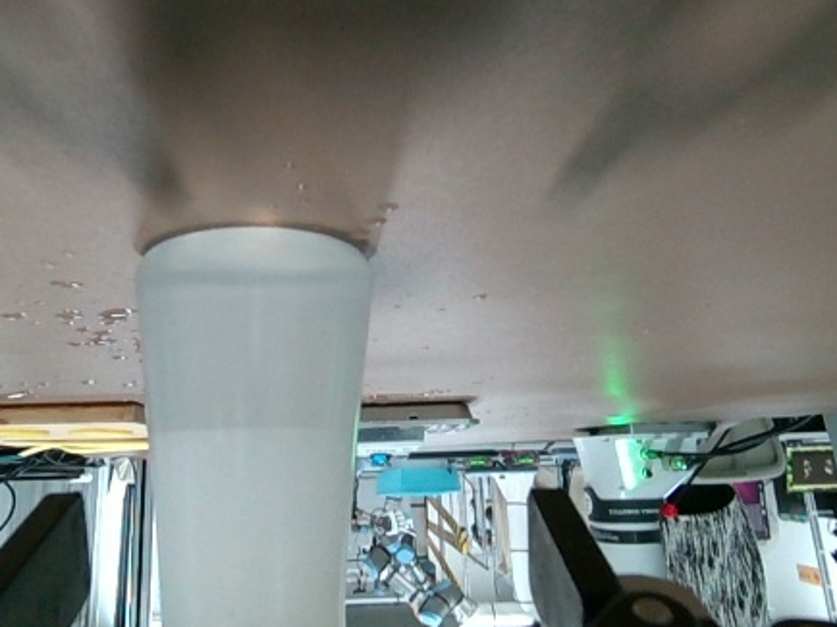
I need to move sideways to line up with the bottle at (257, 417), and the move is 15 mm left.
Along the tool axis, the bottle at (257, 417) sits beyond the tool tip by 28 mm.
